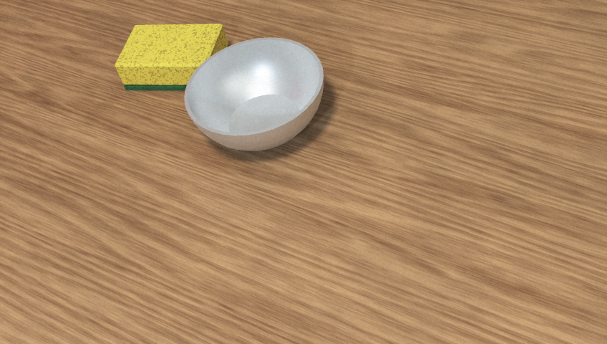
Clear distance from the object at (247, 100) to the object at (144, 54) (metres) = 0.015 meters
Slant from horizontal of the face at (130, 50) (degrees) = 0°
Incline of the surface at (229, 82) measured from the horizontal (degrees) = 57°
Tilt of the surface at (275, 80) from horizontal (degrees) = 48°
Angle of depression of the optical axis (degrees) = 47°
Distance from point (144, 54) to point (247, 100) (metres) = 0.104 meters
